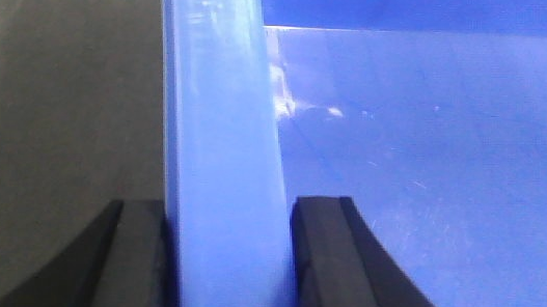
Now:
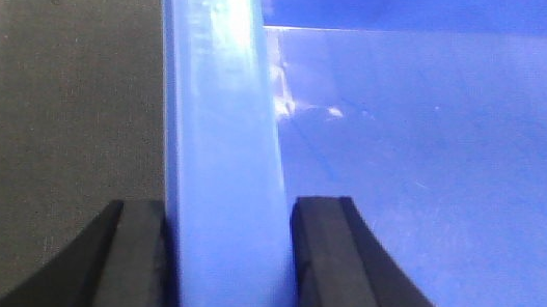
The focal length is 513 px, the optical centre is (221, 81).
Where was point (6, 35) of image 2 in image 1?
[7, 35]
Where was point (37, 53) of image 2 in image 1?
[38, 52]
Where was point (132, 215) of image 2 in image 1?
on the gripper
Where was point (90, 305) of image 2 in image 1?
on the gripper
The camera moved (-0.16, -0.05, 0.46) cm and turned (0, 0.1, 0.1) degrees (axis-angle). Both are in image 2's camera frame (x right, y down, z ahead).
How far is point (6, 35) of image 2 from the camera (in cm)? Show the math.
In image 1: (7, 35)
Lens distortion: small
Corrected for the turn = (7, 35) rotated by (0, -0.1, -0.1) degrees = (6, 35)
Shift in x = 6 − 6 = 0 px, too small to triangulate
Depth by eye ≈ 50.7 cm
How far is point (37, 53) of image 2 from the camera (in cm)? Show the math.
In image 1: (38, 52)
Lens distortion: small
Corrected for the turn = (38, 52) rotated by (0, -0.1, -0.1) degrees = (37, 52)
Shift in y = 52 − 53 = -1 px, too small to triangulate
Depth by eye ≈ 50.0 cm
